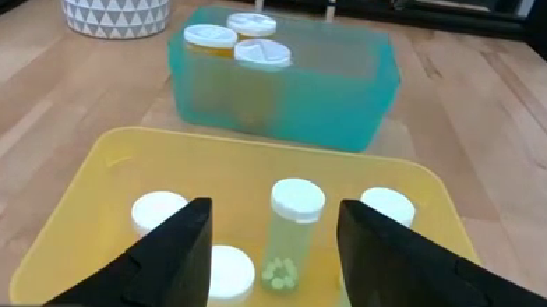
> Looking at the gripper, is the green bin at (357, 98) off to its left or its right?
Right.
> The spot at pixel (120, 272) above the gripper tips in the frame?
No.
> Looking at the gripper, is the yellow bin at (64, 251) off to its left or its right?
Left.
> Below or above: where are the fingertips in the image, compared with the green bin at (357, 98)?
Below.
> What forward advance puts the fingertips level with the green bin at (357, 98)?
24.9 centimetres.
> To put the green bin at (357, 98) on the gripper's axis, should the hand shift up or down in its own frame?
Down.
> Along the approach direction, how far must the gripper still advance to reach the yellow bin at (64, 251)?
8.1 centimetres.
